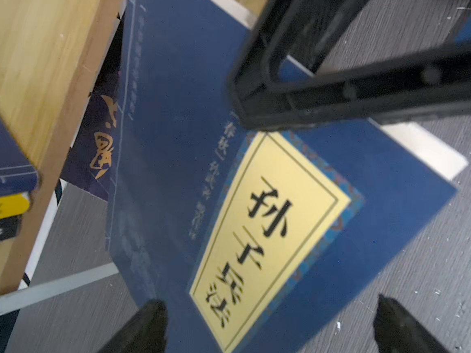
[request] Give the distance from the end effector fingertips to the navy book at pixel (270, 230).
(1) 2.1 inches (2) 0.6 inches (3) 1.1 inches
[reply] 3
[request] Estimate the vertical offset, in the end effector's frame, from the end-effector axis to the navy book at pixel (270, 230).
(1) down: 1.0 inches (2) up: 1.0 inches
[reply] 2
